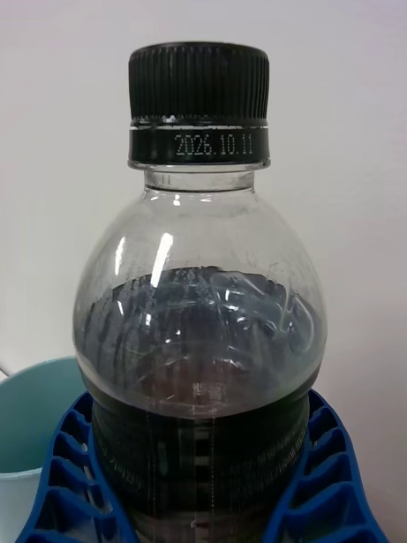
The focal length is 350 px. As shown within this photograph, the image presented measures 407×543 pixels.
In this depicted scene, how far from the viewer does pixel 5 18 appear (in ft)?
1.162

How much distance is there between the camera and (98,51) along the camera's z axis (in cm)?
32.1

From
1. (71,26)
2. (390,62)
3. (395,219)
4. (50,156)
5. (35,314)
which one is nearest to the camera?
(390,62)

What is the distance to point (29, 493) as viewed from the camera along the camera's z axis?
0.257m

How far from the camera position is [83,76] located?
337mm

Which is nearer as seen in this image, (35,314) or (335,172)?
(335,172)

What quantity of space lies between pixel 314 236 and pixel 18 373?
0.340 m

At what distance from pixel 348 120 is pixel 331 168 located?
3.4 cm

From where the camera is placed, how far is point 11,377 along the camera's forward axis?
37.0cm

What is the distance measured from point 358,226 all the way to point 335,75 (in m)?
0.108

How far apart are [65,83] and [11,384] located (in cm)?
32.2

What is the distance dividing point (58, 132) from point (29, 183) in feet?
0.284

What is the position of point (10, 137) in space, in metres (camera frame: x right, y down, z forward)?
(-0.232, -0.161, 0.411)

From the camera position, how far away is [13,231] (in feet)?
1.580

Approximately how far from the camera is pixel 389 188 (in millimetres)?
251

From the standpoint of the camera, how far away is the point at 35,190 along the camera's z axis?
0.425 m

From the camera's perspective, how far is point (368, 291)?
28.3cm

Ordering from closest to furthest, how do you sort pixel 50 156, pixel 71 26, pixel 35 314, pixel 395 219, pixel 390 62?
1. pixel 390 62
2. pixel 395 219
3. pixel 71 26
4. pixel 50 156
5. pixel 35 314

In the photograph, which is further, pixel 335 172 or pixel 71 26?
pixel 71 26

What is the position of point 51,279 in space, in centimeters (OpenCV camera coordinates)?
(-21.5, 1.1, 48.6)

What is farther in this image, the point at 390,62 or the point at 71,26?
the point at 71,26

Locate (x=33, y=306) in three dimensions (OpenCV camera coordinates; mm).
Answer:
(-264, 55, 534)

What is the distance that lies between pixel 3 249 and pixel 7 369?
297 millimetres
